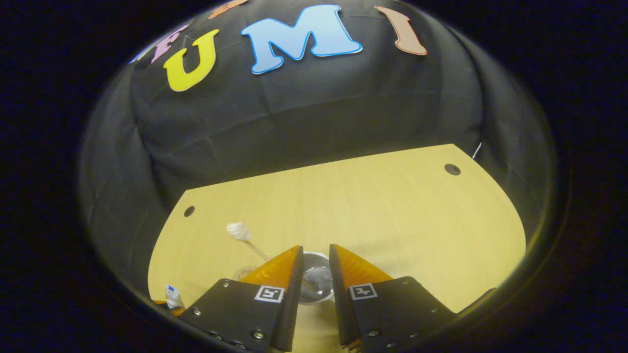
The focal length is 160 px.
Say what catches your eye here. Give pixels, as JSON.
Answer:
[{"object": "cup", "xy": [316, 282]}, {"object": "toothpaste", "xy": [171, 295]}]

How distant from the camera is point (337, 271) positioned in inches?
3.74

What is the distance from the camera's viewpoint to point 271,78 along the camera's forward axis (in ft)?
1.235

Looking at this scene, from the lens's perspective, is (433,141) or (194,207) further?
(433,141)

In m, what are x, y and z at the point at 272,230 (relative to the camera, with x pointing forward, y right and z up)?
(0.316, -0.092, -0.123)

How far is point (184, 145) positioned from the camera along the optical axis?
49.5 centimetres

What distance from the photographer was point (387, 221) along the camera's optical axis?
28.3cm

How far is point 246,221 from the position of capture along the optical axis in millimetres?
345

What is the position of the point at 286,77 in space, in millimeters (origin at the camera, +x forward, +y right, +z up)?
(377, -86, 353)

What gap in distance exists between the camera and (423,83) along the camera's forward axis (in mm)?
371

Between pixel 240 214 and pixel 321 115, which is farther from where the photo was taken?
pixel 321 115

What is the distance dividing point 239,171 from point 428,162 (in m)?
0.690

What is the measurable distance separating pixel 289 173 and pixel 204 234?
0.330 m

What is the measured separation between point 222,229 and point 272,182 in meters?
0.212

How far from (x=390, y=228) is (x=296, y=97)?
0.472m

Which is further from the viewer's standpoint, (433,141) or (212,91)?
(433,141)

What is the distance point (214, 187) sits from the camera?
49.7 cm

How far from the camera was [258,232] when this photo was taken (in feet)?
1.031
